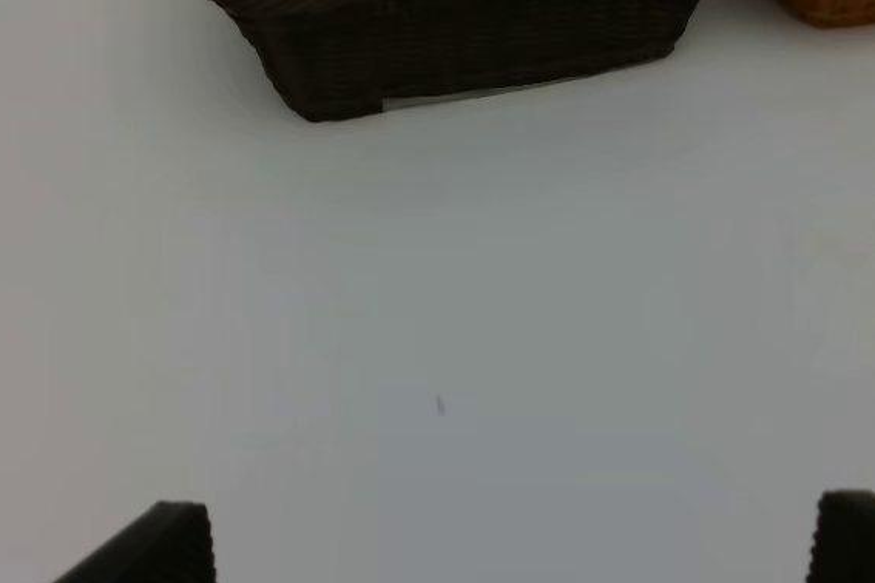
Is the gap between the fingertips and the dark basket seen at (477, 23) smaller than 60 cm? yes
